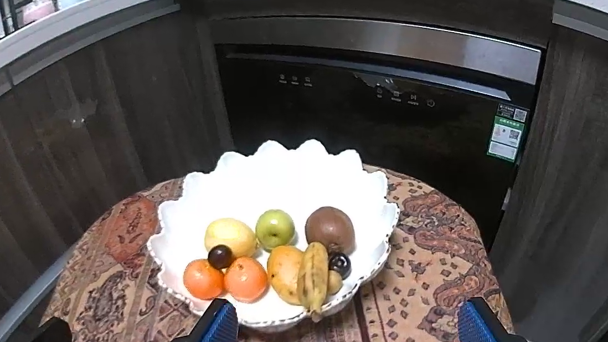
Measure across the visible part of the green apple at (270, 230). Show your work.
Physical size ≈ 4.8 cm
Endpoints: (255, 235), (293, 223)
Apparent size = √((293 - 255)² + (235 - 223)²) = 40 px
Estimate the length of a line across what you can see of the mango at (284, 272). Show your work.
Physical size ≈ 6.0 cm
Endpoints: (284, 301), (285, 245)
Apparent size = √((285 - 284)² + (301 - 245)²) = 56 px
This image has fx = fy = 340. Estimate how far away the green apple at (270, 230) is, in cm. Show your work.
Depth = focal length · physical size / apparent size = 340 · 4.8 / 40 = 40.8 cm
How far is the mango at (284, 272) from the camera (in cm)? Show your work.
Depth = focal length · physical size / apparent size = 340 · 6.0 / 56 = 36.4 cm
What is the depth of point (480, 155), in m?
0.494
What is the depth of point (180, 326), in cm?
33.0
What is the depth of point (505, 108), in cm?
42.6
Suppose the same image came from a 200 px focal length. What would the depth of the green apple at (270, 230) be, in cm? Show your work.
Depth = focal length · physical size / apparent size = 200 · 4.8 / 40 = 24.0 cm
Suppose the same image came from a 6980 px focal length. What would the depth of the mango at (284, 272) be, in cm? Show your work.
Depth = focal length · physical size / apparent size = 6980 · 6.0 / 56 = 747.9 cm
